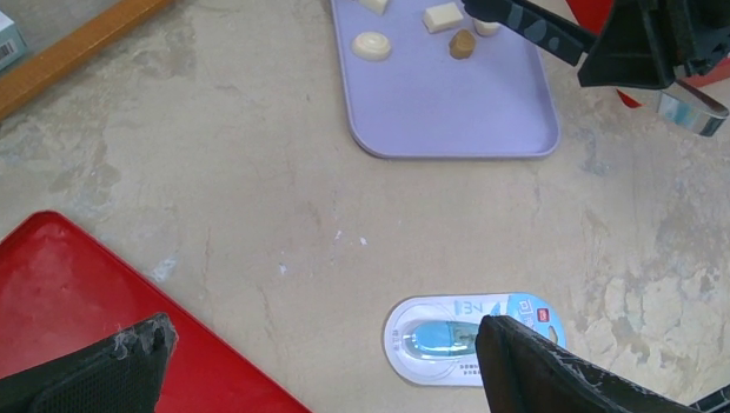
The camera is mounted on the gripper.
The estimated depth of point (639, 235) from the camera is 512 mm.
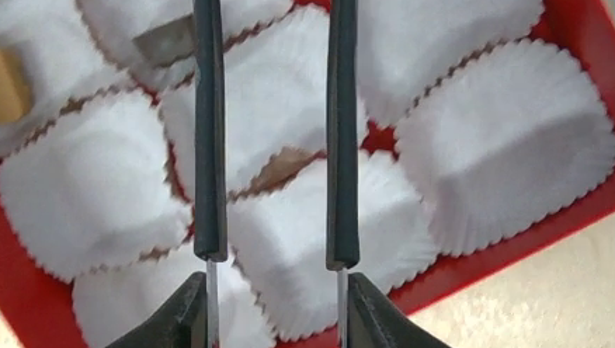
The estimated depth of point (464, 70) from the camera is 248 mm.
